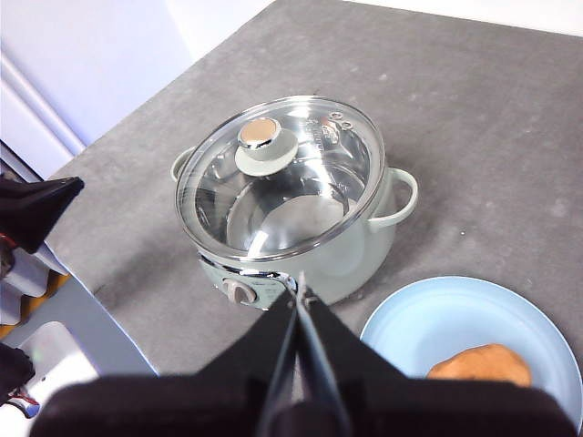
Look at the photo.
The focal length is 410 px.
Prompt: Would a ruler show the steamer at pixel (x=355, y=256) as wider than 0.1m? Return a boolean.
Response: True

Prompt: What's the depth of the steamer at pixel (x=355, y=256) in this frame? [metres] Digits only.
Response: 0.434

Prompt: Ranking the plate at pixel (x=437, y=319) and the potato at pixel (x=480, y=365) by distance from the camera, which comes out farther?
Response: plate

